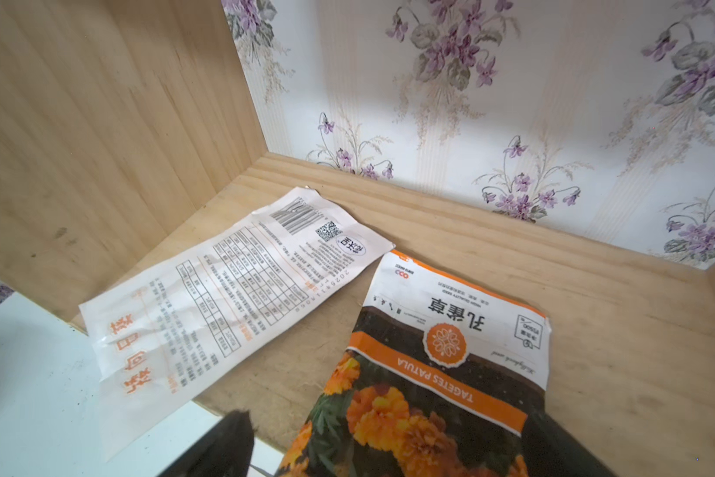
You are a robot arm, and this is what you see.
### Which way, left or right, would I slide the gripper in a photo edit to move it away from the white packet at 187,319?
Right

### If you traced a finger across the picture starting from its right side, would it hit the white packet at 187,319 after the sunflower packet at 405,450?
Yes

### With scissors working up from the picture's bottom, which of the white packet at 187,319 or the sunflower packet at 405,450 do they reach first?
The sunflower packet

